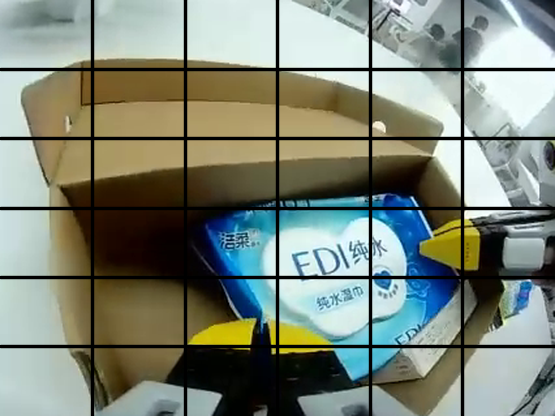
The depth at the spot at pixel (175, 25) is 34.7 cm.
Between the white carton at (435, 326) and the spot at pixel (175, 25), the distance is 50.2 cm.
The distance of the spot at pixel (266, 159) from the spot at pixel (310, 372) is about 9.8 cm.
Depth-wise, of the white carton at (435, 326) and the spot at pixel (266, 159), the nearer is the spot at pixel (266, 159).
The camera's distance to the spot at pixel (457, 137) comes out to 65.7 cm.
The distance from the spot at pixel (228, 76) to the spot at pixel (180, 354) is 23.6 cm.
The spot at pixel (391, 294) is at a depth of 16.4 cm.
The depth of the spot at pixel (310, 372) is 7.3 cm.
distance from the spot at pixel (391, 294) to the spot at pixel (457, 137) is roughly 71.7 cm
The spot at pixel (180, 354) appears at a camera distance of 14.0 cm.
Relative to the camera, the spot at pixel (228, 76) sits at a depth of 24.0 cm.
